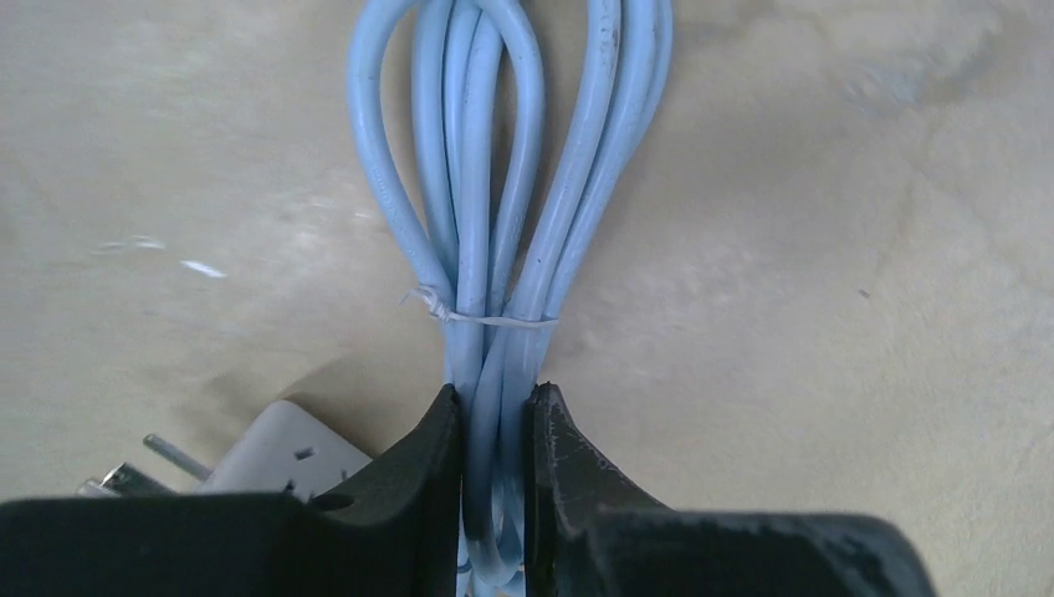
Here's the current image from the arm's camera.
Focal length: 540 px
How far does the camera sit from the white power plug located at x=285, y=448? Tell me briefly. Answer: 14.3 cm or so.
